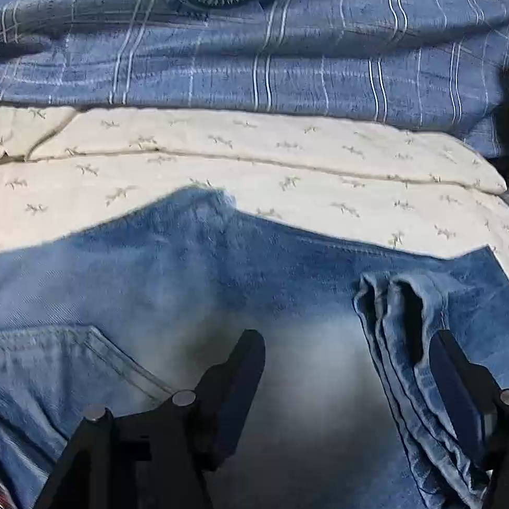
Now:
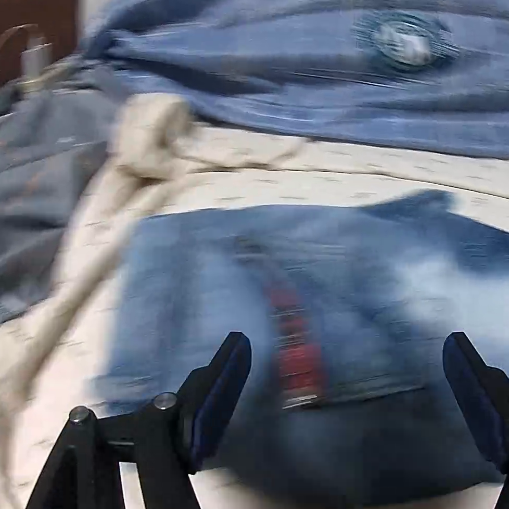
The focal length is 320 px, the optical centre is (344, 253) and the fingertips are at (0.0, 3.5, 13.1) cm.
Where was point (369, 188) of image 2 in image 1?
[133, 177]
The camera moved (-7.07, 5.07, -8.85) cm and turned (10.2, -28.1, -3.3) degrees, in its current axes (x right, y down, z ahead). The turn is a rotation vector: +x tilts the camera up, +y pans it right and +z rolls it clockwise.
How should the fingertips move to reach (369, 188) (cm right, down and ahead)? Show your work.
In image 1: (133, 177)
Lens distortion: too large to triangulate
Estimated depth ~ 35.5 cm
Right of the camera ~ 2.8 cm
Down from the camera ~ -7.4 cm
Offset = (right, down, depth) - fingertips = (2.8, -7.4, 35.5) - (0.0, 3.5, 13.1) = (2.8, -10.9, 22.4) cm
Between the fingers? no
